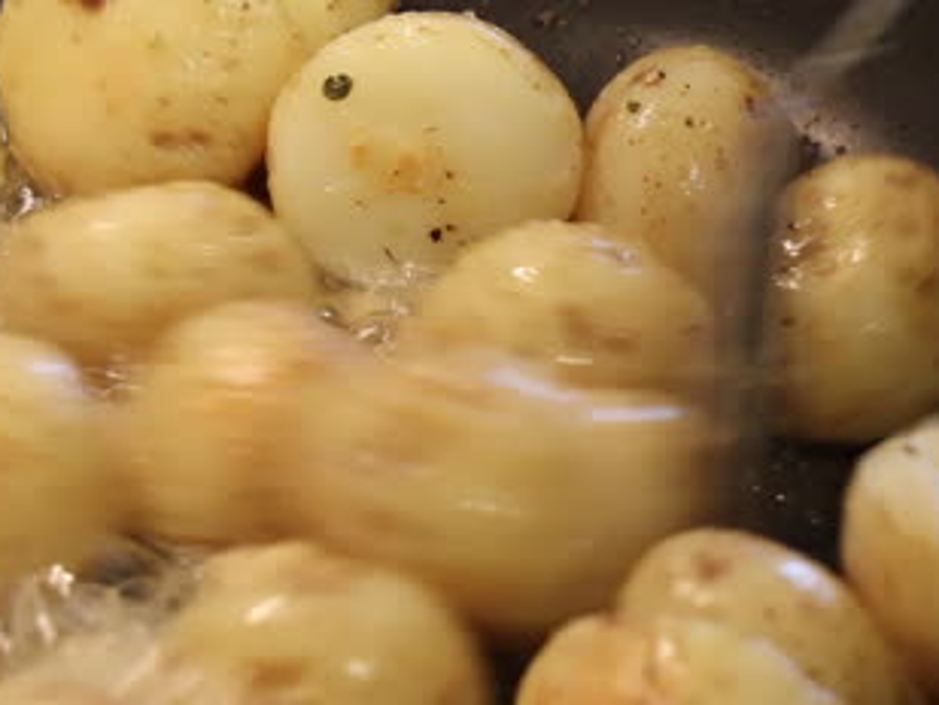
Compute the norm of the vector from the golden brown potato located at (499, 481) to the surface at (603, 420). A rough figure will do.
Answer: 2 centimeters.
Depth reading at the golden brown potato located at (499, 481)? A rough figure will do.
Answer: 38 centimeters.
Estimate depth: the surface at (530, 129). A rough figure will do.
Answer: 46 centimeters.
Of the two, the surface at (685, 566) and the surface at (858, 98), which one is farther back?
Answer: The surface at (858, 98).
